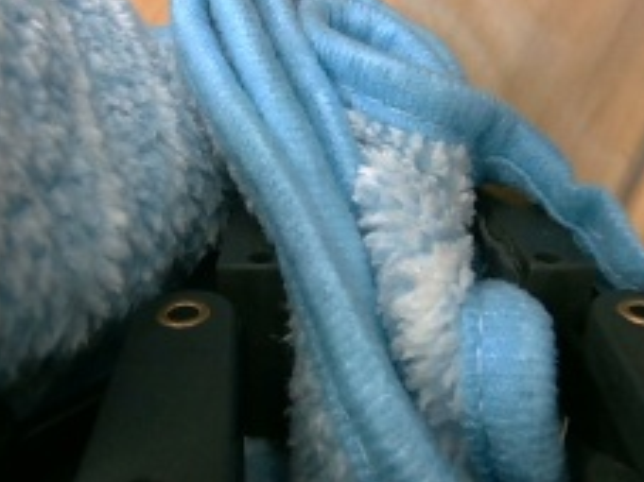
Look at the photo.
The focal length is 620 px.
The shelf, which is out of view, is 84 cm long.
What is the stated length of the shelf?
The stated length of the shelf is 84 cm.
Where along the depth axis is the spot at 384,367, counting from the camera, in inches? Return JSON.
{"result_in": 2.5}
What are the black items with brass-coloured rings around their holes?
They appear to be parts of the gripper.
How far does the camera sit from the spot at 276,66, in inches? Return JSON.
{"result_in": 3.0}
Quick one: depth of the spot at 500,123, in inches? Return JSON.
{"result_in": 3.2}
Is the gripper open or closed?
It appears to be open.
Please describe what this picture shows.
The picture shows a close-up of fluffy light blue fabric with smooth blue edging, bunched up around black gripper parts above a wood-toned surface.
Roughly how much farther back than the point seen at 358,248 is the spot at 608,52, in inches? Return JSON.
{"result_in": 2.7}
